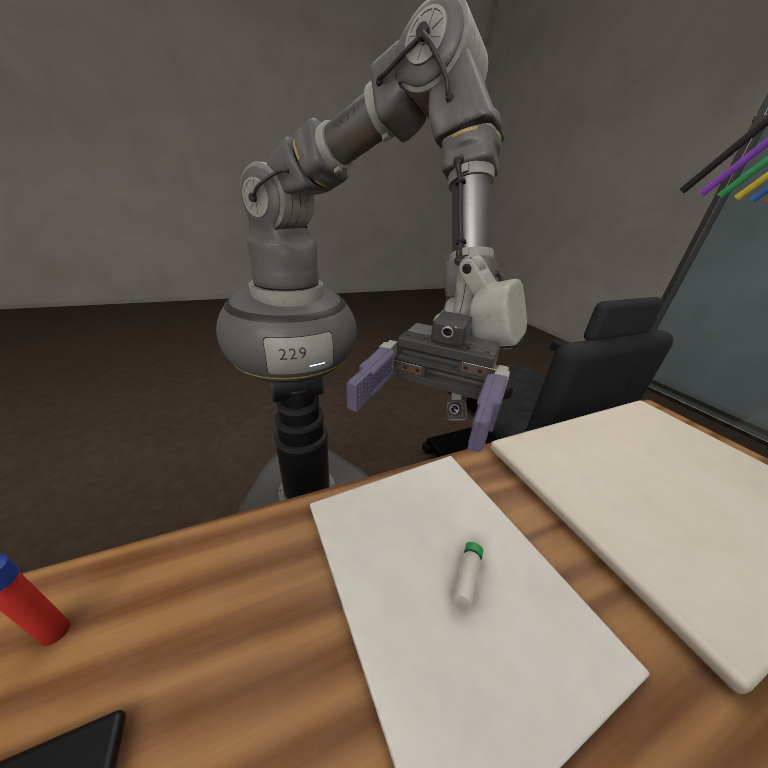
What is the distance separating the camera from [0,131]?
259.2cm

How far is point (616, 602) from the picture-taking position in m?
0.354

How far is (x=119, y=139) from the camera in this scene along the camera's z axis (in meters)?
2.872

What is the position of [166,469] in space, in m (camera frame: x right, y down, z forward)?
(-1.046, 0.411, 1.469)

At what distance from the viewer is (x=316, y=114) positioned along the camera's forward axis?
3333mm

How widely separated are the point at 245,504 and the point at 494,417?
1041mm

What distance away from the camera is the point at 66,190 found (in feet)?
9.517

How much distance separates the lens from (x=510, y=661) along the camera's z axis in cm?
29.6

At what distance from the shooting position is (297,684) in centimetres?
27.9

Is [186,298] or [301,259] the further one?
[186,298]

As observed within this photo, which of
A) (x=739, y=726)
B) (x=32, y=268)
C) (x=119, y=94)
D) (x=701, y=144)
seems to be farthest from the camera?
(x=32, y=268)

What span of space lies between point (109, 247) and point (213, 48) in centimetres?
215.4

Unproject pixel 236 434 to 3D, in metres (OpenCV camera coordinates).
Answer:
(-0.825, 0.283, 1.710)

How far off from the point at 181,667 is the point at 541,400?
3.197ft

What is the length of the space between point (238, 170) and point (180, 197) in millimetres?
675

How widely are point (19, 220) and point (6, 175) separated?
36.1cm

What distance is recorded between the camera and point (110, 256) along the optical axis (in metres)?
3.253

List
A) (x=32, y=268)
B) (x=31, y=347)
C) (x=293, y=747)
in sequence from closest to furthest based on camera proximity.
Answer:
(x=293, y=747) → (x=31, y=347) → (x=32, y=268)

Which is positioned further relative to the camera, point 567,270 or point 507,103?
point 507,103

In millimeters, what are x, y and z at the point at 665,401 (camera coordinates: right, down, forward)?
(2109, 131, 2290)

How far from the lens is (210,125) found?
3.060 meters

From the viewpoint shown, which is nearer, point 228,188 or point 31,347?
point 31,347

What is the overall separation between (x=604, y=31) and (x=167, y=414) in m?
4.452
